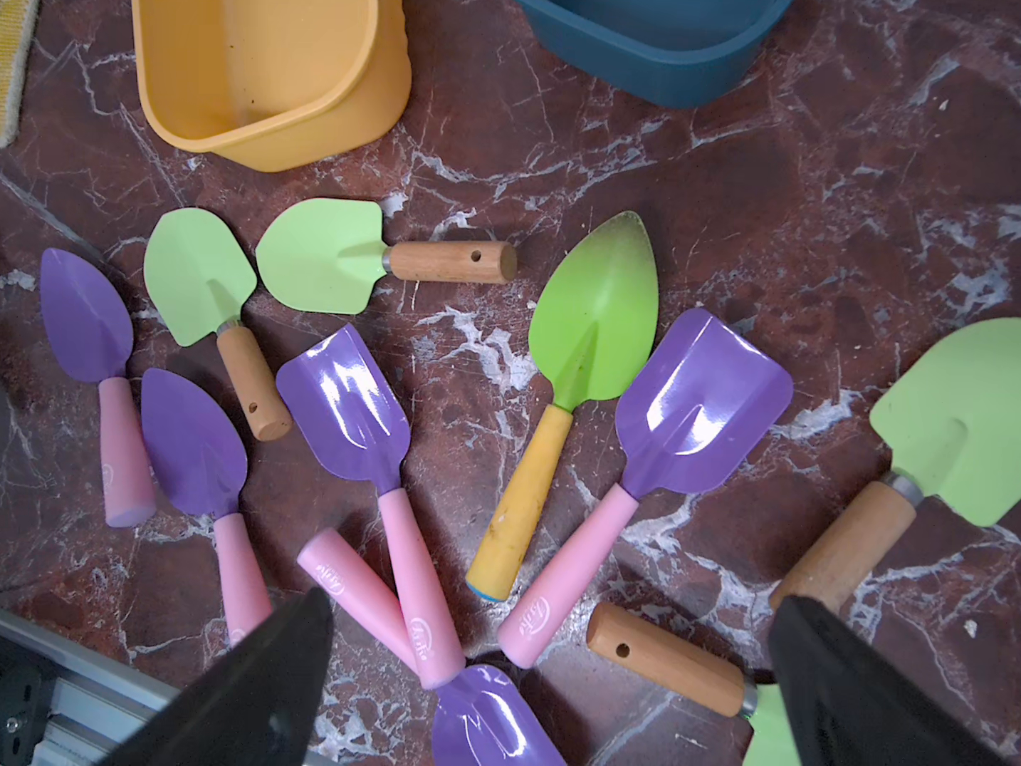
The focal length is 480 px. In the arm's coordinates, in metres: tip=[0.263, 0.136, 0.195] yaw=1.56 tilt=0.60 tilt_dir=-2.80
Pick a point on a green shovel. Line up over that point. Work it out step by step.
Green shovel: pixel (981, 420)
Going straight down, the gripper lands at: (625, 471)
Offset right in the picture: about 0.179 m
Offset up in the picture: about 0.029 m
Picture right, in the arm's axes = (cos(yaw), sin(yaw)) = (cos(1.56), sin(1.56)) = (0.011, 1.000)
Picture up, in the arm's axes = (-sin(yaw), cos(yaw)) = (-1.000, 0.011)
Move = offset right * picture right + offset up * picture up = 0.179 * (0.011, 1.000) + 0.029 * (-1.000, 0.011) = (-0.027, 0.179) m
New position = tip + move = (0.263, 0.136) + (-0.027, 0.179) = (0.236, 0.315) m
Length of the move = sqrt((-0.027)^2 + 0.179^2) = 0.181 m
Lined up before moving (within 0.02 m)? 0.181 >= 0.02, so no
